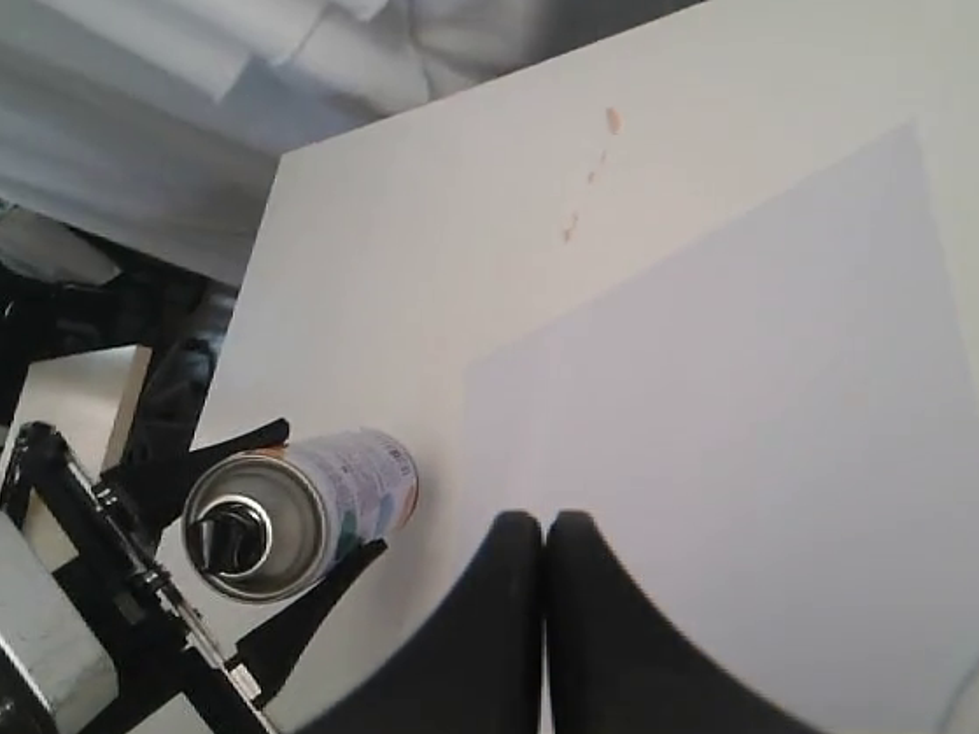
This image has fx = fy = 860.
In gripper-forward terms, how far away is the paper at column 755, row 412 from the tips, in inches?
7.7in
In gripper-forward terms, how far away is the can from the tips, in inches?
6.9in
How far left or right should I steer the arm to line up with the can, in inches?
left by 3.6in
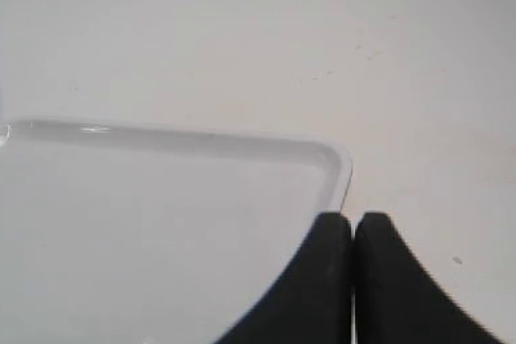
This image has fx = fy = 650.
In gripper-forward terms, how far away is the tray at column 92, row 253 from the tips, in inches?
8.6in
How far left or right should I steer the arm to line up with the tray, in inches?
left by 5.5in
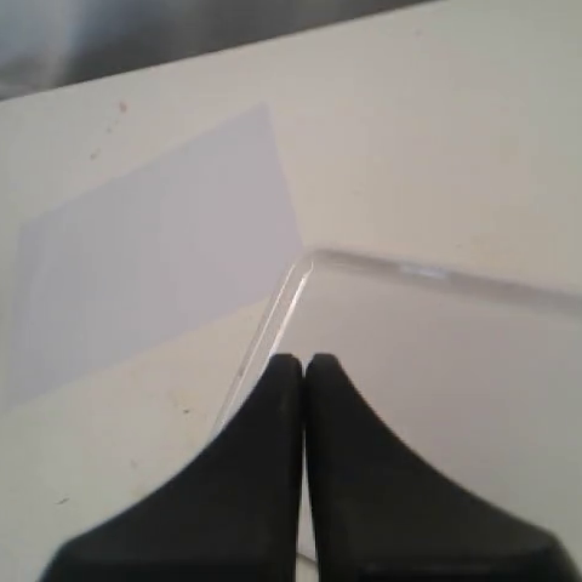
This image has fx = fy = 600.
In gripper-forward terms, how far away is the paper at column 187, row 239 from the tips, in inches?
14.9in
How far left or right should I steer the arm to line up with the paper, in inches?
left by 3.4in
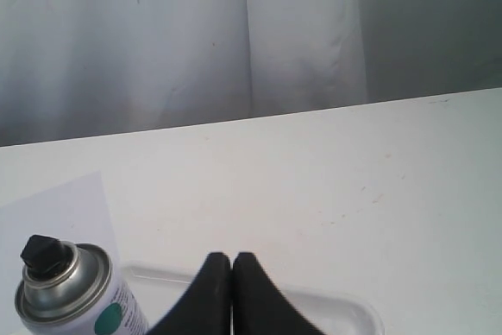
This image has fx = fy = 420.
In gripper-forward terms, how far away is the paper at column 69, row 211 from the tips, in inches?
14.7in
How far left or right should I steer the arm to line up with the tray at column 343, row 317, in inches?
right by 3.9in
